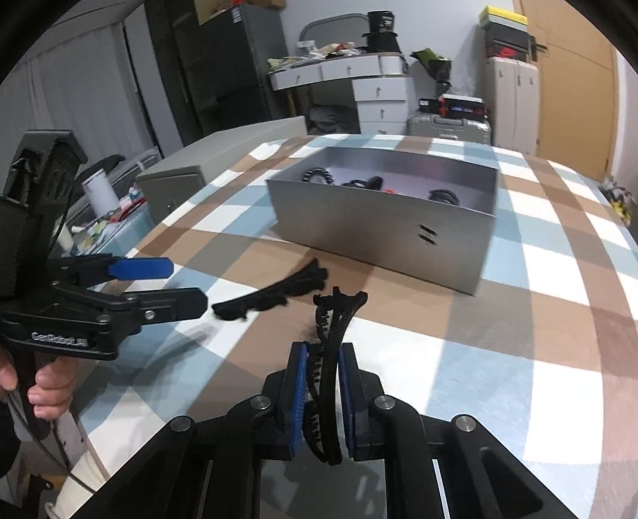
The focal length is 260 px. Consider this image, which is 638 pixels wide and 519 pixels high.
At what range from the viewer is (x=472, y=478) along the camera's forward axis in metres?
0.04

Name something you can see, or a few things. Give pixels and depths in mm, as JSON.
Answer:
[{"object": "grey box", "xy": [380, 237], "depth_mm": 184}, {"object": "black curved hair clip", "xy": [333, 340], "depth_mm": 119}, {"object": "flat clip", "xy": [273, 299], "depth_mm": 188}]

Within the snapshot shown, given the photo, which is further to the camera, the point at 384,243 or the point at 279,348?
the point at 384,243

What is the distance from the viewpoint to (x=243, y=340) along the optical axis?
0.17m

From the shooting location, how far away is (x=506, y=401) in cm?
10.1

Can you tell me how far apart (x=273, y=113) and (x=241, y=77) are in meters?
0.42

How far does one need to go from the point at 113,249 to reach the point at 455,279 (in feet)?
3.00

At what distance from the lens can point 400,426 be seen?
0.200 ft

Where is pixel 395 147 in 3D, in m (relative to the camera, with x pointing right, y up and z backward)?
(0.141, 0.212, -0.448)

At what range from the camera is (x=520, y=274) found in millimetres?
167

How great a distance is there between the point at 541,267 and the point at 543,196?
0.17 metres

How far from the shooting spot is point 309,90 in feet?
6.37

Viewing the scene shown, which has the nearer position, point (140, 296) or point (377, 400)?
point (377, 400)

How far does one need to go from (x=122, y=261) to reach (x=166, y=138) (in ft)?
10.31

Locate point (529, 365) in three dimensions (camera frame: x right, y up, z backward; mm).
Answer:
(127, -60, -111)

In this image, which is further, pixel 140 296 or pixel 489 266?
pixel 489 266

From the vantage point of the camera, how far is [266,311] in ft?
0.62

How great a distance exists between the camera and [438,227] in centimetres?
15.0
